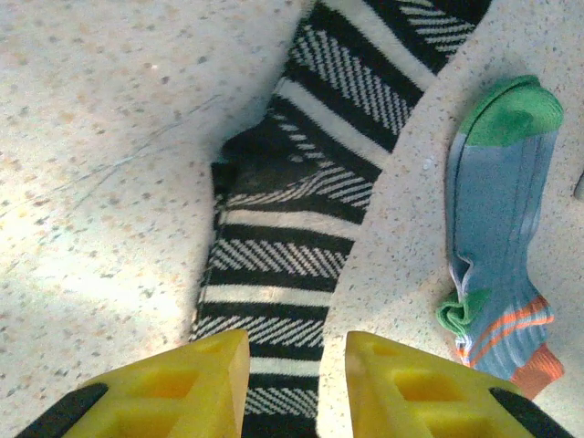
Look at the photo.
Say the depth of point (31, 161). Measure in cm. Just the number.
14.6
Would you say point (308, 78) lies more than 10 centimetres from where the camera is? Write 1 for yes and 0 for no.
1
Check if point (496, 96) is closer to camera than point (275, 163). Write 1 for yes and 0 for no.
0
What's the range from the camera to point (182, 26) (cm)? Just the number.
15.2
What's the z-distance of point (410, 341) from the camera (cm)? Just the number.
27.8
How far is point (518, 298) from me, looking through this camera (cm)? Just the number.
29.8
